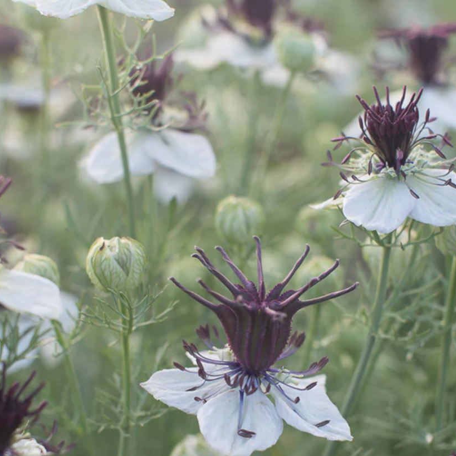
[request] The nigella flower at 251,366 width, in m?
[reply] 0.04m
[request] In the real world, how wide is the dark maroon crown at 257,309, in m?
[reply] 0.03m
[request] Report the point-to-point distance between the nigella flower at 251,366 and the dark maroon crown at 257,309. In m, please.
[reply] 0.01m
